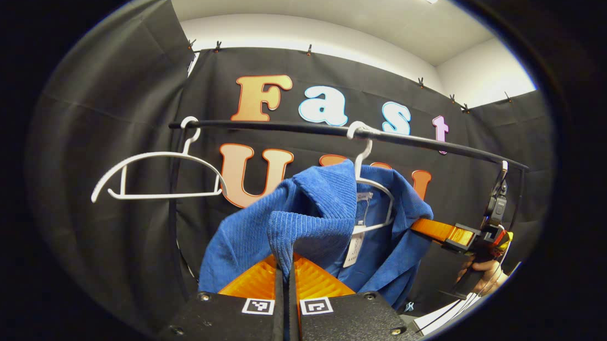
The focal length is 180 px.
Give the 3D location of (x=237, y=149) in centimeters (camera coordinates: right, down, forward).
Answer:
(-27.3, -9.9, 69.4)

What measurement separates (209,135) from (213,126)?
1.577 feet

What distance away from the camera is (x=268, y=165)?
2.338 ft

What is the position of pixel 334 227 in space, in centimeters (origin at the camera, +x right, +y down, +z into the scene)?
(2.5, 5.2, 13.3)

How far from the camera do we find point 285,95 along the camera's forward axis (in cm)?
71.7

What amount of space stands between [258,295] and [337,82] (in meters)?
0.888

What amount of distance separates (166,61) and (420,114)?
1.319 meters

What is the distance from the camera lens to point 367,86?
75.0 centimetres

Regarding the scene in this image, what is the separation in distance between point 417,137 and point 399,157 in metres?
0.584

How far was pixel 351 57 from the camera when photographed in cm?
84.6

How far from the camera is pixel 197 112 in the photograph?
2.212 ft

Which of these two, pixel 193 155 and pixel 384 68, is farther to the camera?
pixel 384 68

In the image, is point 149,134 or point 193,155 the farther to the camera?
point 193,155

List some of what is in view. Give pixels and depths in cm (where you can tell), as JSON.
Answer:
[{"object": "black rail", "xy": [322, 128], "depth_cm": 25.3}, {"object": "empty hanger", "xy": [156, 178]}, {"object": "white hanger", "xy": [374, 186]}, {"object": "blue garment", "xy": [317, 225], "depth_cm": 12.5}]

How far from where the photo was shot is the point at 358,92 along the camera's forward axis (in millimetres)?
743

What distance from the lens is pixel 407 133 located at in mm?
753

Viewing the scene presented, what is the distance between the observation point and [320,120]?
725 millimetres

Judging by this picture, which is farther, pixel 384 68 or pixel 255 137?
pixel 384 68
